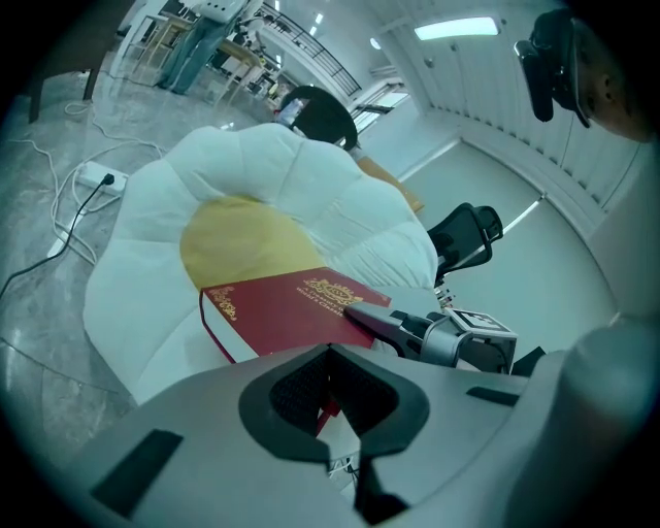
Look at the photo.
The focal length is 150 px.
[request] What's the depth of the point at [378, 347] in this frame (inches)? Round it. Leave out the unit.
[reply] 12
[request] Give the 3D distance separating the point at [324, 201] and the point at [394, 234]. (in inches) Round it. Leave out the unit.
[reply] 10
[request] What depth would a depth sensor at the camera report for the point at [402, 140] (inches)? Round it. Leave out the unit.
[reply] 101
